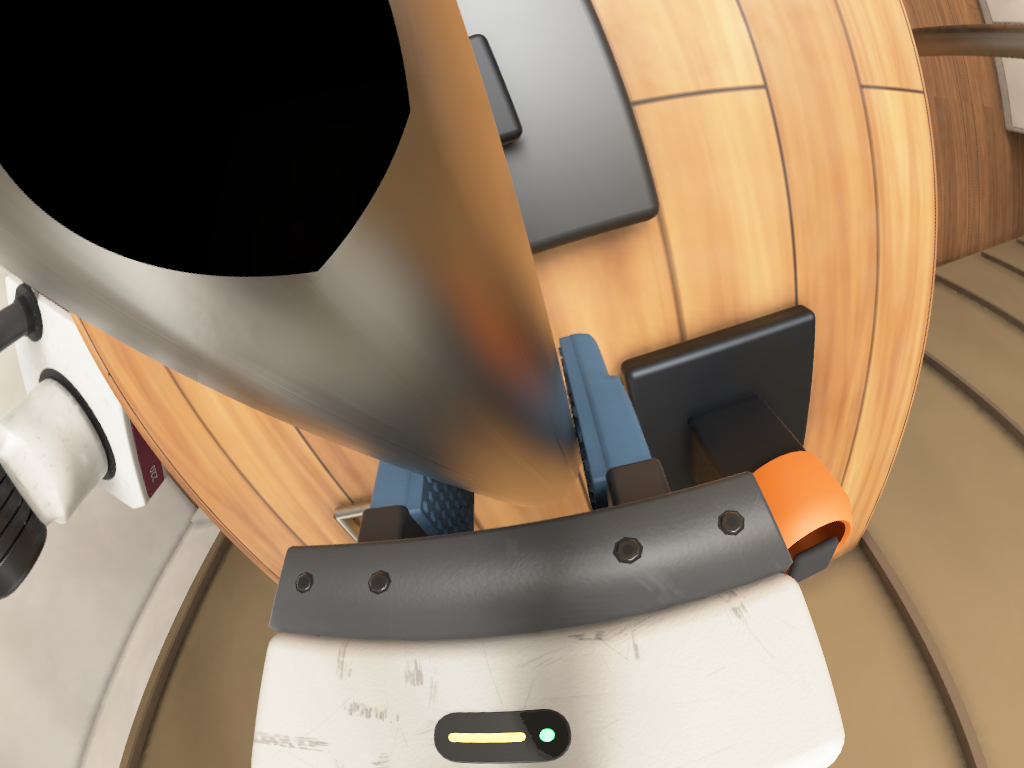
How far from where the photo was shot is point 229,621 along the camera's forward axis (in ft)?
2.17

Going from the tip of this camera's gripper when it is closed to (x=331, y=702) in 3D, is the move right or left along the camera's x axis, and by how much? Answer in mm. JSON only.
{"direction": "left", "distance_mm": 29}

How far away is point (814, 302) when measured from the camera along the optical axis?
8.57 inches

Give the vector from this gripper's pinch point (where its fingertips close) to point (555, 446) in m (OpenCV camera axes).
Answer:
(0.008, 0.008, -0.053)

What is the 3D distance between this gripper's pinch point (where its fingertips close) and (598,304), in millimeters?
113

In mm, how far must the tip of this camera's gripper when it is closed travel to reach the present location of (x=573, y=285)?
107

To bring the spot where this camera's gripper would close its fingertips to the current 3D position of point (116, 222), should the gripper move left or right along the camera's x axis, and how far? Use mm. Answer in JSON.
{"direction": "left", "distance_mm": 37}

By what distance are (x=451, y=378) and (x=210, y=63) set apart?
0.04 meters

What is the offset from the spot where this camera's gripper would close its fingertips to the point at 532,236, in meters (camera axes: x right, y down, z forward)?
(0.009, -0.072, 0.045)

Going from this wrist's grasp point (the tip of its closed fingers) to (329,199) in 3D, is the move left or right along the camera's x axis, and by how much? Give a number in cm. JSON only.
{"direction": "left", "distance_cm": 2.5}

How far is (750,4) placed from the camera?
0.403 feet

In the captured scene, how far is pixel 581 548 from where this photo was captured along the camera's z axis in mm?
60

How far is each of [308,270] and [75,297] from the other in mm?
43

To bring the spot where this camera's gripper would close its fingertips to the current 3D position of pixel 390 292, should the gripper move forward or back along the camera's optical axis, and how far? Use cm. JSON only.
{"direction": "back", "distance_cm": 11.0}

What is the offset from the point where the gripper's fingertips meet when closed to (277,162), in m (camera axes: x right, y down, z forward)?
(-0.029, -0.031, -0.093)

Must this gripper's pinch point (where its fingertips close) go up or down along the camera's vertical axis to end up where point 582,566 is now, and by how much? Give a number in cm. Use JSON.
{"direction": "down", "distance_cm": 2.5}

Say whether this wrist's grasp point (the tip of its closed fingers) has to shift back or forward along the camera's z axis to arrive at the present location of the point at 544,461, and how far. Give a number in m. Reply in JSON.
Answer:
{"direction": "back", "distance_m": 0.053}

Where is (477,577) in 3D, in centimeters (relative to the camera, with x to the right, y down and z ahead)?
(-0.6, 3.2, 6.0)

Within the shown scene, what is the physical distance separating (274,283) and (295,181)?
0.123 ft

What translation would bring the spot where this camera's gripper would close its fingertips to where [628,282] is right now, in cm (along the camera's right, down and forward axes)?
(6.5, -6.1, 8.2)
